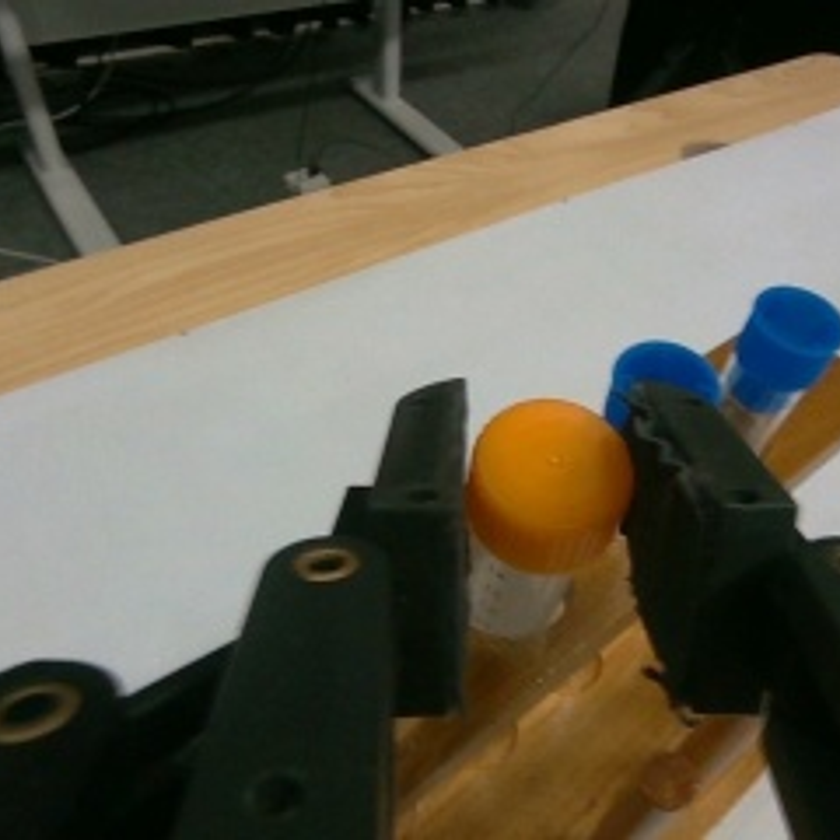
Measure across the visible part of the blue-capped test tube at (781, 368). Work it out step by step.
Physical span ≈ 1.4 cm
Edge pixels: (744, 337), (806, 388)
Apparent span = √((806 - 744)² + (388 - 337)²) = 80 px
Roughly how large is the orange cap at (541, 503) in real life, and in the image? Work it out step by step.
Physical span ≈ 2.0 cm
Edge pixels: (521, 564), (573, 408)
Apparent span = √((573 - 521)² + (564 - 408)²) = 164 px
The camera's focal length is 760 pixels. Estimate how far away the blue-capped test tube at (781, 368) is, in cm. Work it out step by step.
Depth = focal length × physical span / apparent span = 760 × 1.4 / 80 = 13.3 cm
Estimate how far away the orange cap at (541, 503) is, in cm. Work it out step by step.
Depth = focal length × physical span / apparent span = 760 × 2.0 / 164 = 9.3 cm
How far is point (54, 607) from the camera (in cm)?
20.6
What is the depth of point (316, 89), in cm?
181.7
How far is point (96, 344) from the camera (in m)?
0.31
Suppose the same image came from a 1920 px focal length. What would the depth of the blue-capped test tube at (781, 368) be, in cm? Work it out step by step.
Depth = focal length × physical span / apparent span = 1920 × 1.4 / 80 = 33.6 cm
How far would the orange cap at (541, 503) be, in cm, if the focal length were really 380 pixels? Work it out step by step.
Depth = focal length × physical span / apparent span = 380 × 2.0 / 164 = 4.6 cm
